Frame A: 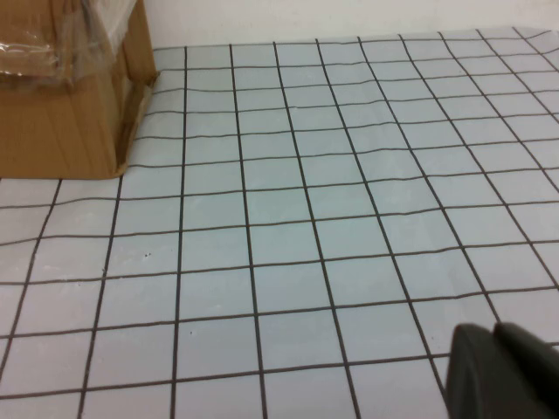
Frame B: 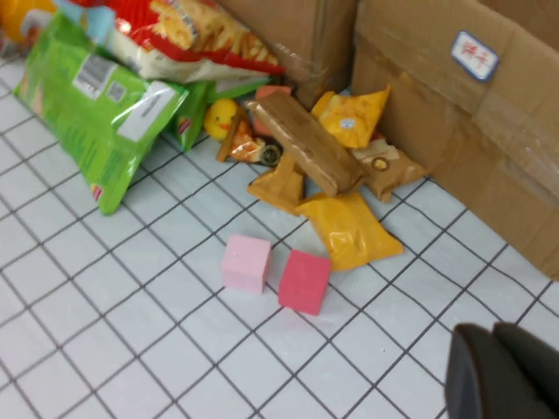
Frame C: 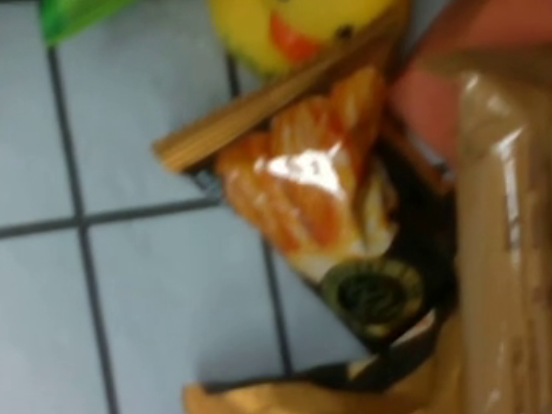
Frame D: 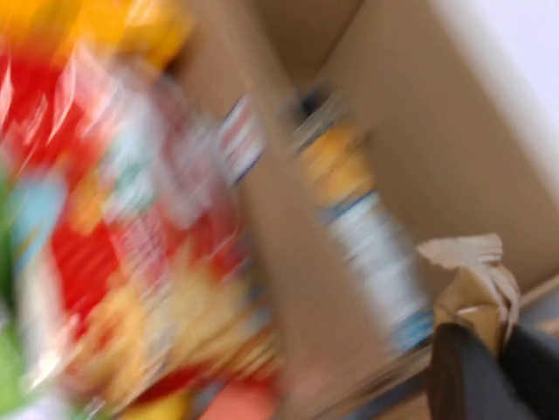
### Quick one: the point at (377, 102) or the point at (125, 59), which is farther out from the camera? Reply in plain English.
Farther: the point at (377, 102)

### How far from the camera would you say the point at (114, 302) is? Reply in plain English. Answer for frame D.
Around 22.6 cm.

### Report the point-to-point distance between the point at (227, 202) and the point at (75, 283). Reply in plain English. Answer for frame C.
Roughly 3.8 cm in a straight line.

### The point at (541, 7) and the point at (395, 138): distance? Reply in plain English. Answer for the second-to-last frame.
About 4.1 cm, straight-line.

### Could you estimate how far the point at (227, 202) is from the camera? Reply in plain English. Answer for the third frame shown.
The camera is 21.3 cm from the point at (227, 202).

